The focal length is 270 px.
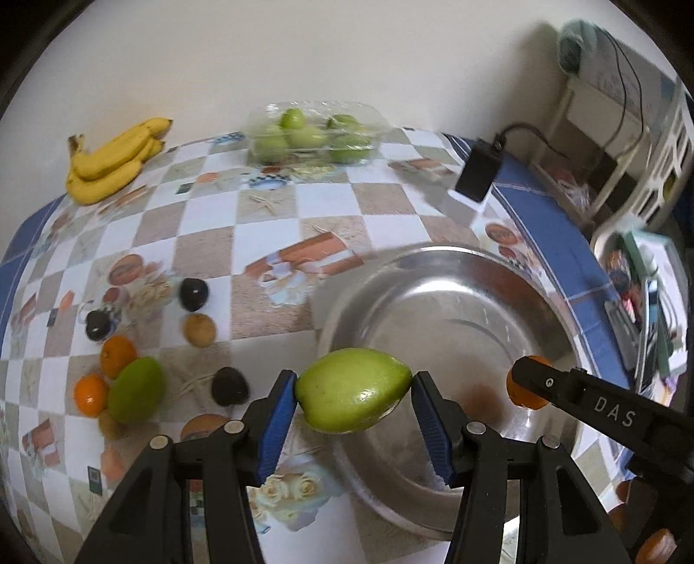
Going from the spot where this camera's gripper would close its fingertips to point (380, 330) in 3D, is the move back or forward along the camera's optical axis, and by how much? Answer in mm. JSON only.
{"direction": "forward", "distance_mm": 75}

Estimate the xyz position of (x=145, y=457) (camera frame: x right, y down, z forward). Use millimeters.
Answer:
(-62, 46, 52)

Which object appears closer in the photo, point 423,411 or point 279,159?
point 423,411

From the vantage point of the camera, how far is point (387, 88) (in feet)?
1.138

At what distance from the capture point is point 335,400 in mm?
101

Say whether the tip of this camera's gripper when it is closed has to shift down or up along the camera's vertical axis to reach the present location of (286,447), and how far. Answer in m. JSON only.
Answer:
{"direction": "down", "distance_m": 0.060}

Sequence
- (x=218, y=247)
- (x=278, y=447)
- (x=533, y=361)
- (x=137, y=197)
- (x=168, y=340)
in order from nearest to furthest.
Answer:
(x=278, y=447) < (x=533, y=361) < (x=168, y=340) < (x=218, y=247) < (x=137, y=197)

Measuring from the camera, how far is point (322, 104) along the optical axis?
12.91 inches

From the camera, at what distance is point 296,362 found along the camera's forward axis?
0.616ft

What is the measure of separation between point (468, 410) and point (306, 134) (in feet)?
1.081

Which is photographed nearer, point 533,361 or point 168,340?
point 533,361

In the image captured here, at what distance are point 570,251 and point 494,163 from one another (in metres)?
0.225

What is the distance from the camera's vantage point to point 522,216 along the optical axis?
12.90 inches

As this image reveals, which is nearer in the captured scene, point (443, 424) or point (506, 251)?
point (443, 424)

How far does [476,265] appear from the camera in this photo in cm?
22.6

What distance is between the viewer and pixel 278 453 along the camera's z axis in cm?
8.1

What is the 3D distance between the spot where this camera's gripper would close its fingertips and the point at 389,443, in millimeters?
73

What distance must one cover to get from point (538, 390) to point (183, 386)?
0.239m

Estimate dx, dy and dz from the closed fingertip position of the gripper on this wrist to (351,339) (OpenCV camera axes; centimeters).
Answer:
(0.0, -1.1, 5.5)

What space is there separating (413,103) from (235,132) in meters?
0.321

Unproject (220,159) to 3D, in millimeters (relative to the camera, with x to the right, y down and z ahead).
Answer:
(-191, -214, 312)

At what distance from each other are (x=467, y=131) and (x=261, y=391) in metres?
0.585

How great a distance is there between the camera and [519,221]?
318 mm

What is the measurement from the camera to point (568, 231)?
341 millimetres

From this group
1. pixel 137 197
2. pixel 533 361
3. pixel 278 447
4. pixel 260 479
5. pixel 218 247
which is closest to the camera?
pixel 260 479

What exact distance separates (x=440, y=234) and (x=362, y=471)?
241 millimetres

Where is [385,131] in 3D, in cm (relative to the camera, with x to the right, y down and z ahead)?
(4.3, -21.9, 28.1)
